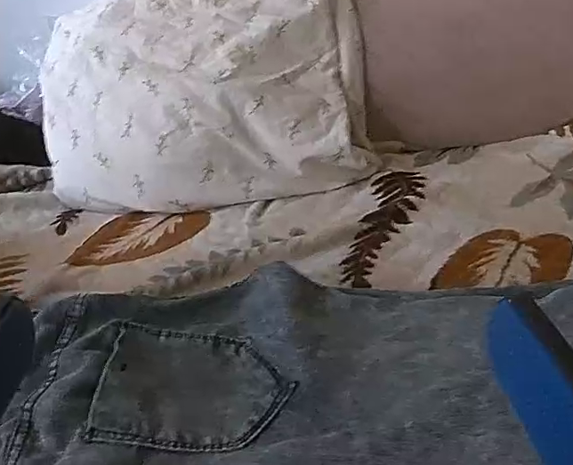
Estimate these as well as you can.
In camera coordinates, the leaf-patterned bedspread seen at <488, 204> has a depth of 53 centimetres.
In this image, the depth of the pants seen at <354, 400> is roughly 34 centimetres.
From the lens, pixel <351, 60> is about 62 centimetres away.
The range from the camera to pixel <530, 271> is 43 centimetres.
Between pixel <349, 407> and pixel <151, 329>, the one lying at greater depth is pixel <151, 329>.
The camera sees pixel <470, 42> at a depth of 63 centimetres.
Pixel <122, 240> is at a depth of 57 centimetres.
